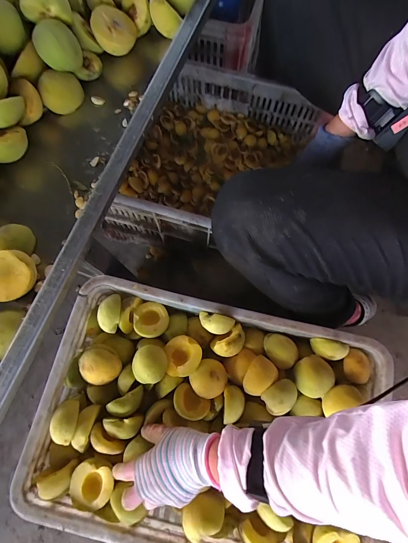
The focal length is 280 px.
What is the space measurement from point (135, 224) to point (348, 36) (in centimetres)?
111.8

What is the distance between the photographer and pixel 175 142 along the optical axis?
0.677 meters

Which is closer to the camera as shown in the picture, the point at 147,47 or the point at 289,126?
the point at 147,47

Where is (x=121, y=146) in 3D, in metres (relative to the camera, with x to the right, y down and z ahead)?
(-0.102, -0.154, 0.349)

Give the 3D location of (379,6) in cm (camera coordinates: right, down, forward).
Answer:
(66.2, -99.9, 106.9)

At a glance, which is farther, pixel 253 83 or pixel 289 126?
pixel 289 126

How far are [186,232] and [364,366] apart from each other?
41.5 cm

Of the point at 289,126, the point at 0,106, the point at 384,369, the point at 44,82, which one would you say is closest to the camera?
the point at 0,106

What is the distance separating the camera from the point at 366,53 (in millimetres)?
1193

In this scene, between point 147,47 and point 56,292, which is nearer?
point 56,292

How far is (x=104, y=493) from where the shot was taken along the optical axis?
409 millimetres

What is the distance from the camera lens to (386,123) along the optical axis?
408mm

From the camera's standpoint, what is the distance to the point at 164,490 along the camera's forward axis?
1.192 feet

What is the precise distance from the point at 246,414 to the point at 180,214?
36.1 centimetres

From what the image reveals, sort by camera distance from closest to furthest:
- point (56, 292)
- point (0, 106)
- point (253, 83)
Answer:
point (56, 292), point (0, 106), point (253, 83)

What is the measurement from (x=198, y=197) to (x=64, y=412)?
1.614 feet

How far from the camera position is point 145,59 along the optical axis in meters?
0.492

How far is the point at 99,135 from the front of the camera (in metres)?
0.418

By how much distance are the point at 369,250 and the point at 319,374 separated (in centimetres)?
23.3

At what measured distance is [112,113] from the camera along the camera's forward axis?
0.436m

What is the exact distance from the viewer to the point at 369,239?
33.2 centimetres

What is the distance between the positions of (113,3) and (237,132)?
324 mm

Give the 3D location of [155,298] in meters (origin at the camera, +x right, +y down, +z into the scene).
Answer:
(-0.083, 0.047, 0.488)
